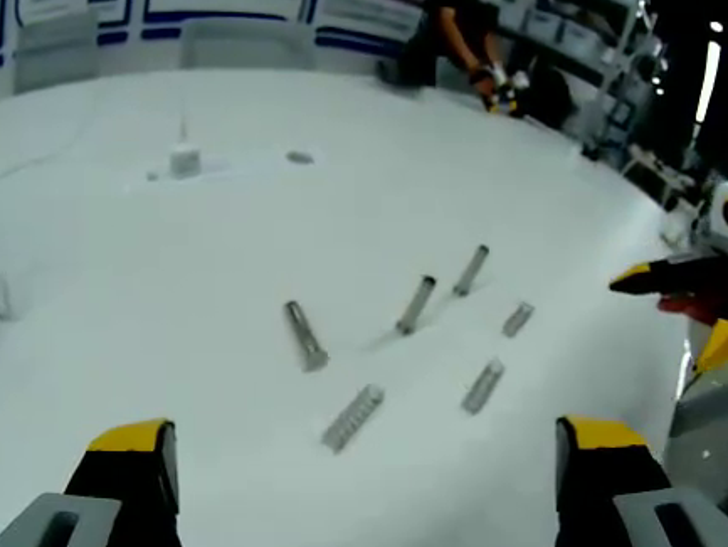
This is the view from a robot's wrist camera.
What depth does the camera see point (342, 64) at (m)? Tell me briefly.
The camera sees point (342, 64) at a depth of 2.176 m.
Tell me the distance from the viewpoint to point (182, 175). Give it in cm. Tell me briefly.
Looking through the camera, point (182, 175) is about 37.0 cm away.
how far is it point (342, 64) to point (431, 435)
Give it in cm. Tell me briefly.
The actual distance between point (342, 64) and point (431, 435) is close to 250.0 cm.
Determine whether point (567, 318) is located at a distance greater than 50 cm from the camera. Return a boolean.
false
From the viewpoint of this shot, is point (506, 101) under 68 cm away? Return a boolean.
false
